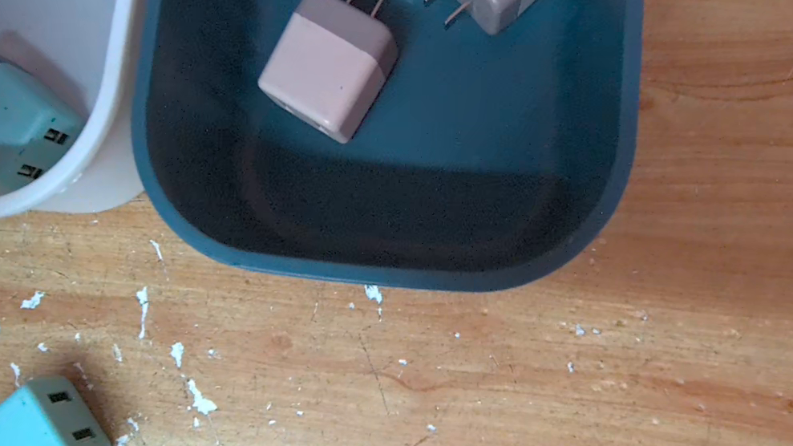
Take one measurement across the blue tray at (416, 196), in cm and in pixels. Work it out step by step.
Real size ≈ 16.5 cm
Edges: (145, 15), (642, 30)
Size in pixels = sqrt((642 - 145)^2 + (30 - 15)^2) = 497 px
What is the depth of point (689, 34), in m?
0.237
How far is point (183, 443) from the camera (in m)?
0.232
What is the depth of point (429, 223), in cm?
23.2
